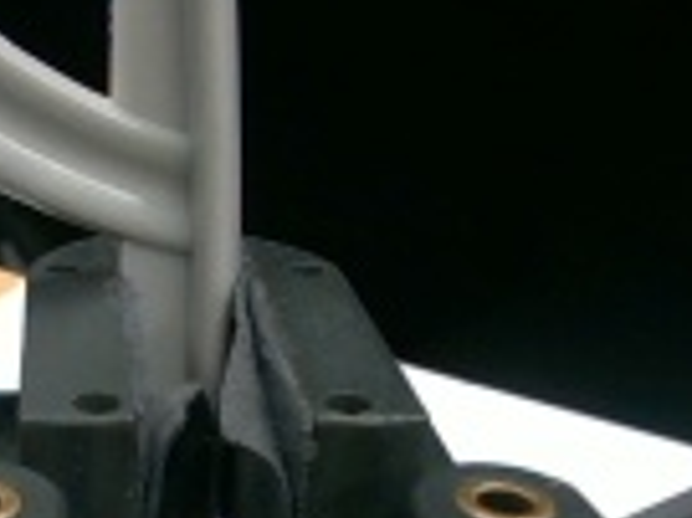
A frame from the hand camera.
* **point (633, 500) distance from viewpoint (inches):** 20.2
* **far object point (443, 412) vs point (115, 202):** point (443, 412)
* **point (387, 469) depth (from camera) (inches):** 3.4
